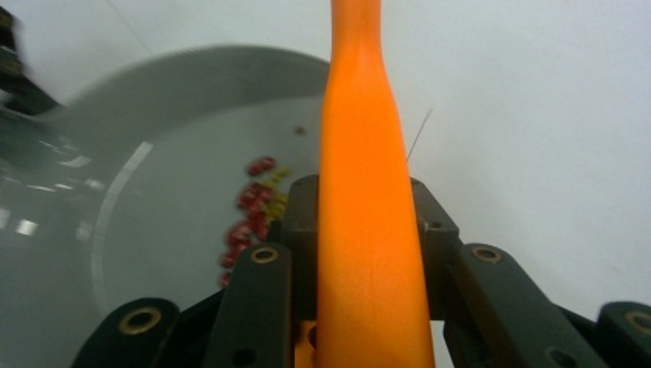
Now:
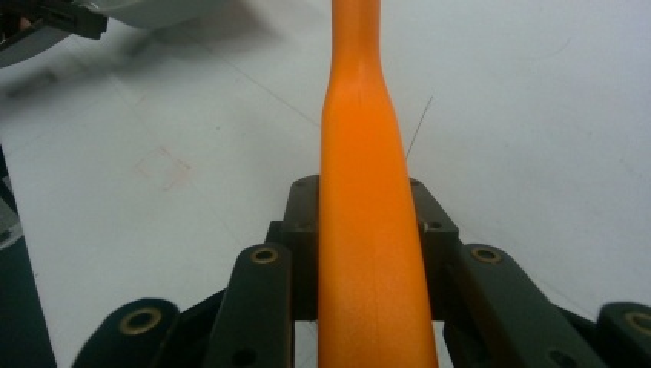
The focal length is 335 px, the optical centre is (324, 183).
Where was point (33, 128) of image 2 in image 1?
out of view
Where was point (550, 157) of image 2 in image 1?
out of view
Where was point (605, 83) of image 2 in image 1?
out of view
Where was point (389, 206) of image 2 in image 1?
moved
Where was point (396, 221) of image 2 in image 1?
moved
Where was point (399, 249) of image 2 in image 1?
moved
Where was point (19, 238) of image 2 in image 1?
out of view
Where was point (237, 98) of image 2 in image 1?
hidden
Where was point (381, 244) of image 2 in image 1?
moved
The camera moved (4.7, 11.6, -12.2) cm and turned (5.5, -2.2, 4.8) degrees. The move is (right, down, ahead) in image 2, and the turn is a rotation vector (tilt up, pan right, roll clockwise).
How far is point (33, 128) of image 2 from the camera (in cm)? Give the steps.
Match in image 1: out of view, so can't triangulate
Depth ~ 29.6 cm
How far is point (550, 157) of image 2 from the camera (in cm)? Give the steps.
Match in image 1: out of view, so can't triangulate
Depth ~ 18.9 cm
